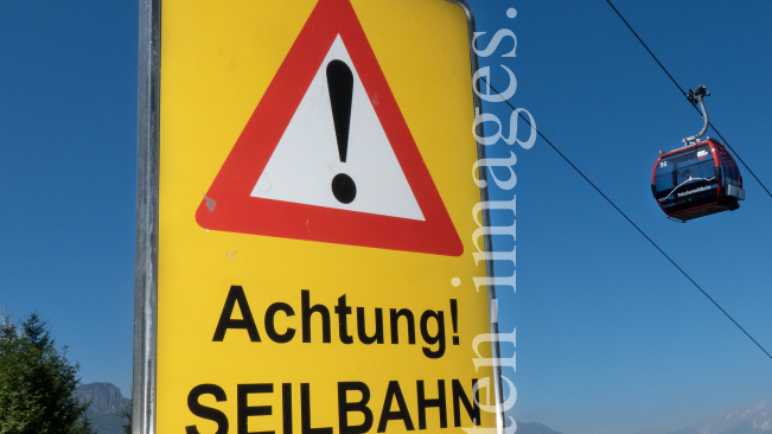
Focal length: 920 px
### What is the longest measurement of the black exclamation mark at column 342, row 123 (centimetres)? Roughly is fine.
35 cm, roughly.

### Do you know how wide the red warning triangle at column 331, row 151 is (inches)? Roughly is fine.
Close to 23 in.

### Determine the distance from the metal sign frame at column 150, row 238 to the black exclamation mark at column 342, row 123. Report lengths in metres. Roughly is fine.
0.58 m

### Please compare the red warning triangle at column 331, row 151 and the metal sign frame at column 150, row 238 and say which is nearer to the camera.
Should be the metal sign frame.

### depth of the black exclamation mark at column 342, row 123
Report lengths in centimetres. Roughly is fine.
About 222 cm from the camera.

